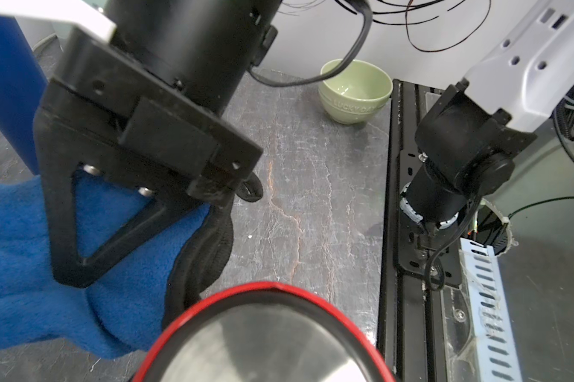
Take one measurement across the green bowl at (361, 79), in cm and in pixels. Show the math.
Actual size ≈ 12.0 cm
Opposite edges: (326, 112), (386, 73)
Size in pixels = √((386 - 326)² + (112 - 73)²) = 72 px
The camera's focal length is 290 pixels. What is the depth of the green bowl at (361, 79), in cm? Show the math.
Depth = focal length × actual size / size in pixels = 290 × 12.0 / 72 = 48.3 cm
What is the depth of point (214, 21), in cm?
9.9
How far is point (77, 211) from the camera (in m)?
0.12
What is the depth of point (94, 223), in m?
0.13
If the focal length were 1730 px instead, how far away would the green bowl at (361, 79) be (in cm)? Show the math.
Depth = focal length × actual size / size in pixels = 1730 × 12.0 / 72 = 288.3 cm
